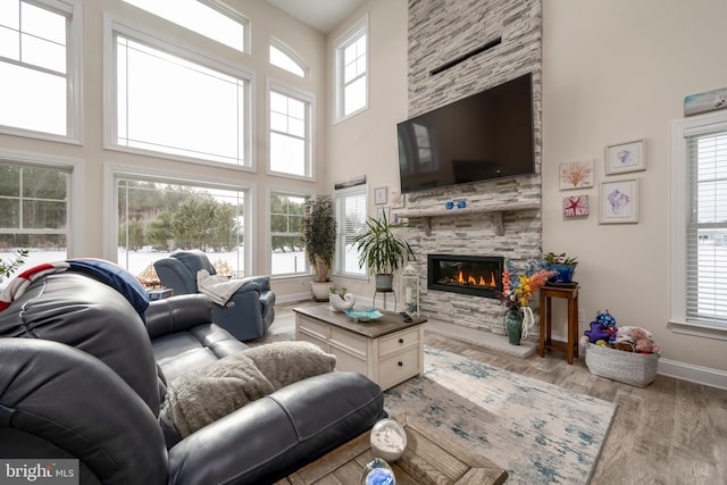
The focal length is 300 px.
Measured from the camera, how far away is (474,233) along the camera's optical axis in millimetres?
3758

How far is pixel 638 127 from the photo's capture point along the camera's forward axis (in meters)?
2.64

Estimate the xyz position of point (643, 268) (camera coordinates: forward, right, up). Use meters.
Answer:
(2.63, 2.45, -0.23)

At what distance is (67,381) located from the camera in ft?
1.79

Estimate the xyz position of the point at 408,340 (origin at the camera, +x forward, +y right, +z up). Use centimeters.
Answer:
(236, 35, -77)

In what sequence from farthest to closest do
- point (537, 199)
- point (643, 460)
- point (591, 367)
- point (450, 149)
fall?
point (450, 149), point (537, 199), point (591, 367), point (643, 460)

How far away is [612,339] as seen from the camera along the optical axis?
8.23 ft

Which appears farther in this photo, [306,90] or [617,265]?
[306,90]

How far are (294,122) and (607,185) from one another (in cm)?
491

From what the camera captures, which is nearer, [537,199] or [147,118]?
[537,199]

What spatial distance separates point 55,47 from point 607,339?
6.50 metres

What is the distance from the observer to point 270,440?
2.41 ft

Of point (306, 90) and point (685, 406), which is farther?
point (306, 90)

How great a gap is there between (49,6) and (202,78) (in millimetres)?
1635

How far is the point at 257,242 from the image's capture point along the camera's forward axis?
507 cm

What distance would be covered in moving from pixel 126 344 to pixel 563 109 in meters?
3.86

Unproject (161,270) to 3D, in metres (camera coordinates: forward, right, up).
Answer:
(3.05, -2.05, -0.29)

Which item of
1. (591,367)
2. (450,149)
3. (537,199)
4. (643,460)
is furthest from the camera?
(450,149)

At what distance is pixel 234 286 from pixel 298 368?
227 centimetres

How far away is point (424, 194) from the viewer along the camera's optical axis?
169 inches

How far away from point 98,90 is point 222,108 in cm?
152

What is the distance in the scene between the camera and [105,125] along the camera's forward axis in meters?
3.72

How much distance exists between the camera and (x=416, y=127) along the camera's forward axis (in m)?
4.16
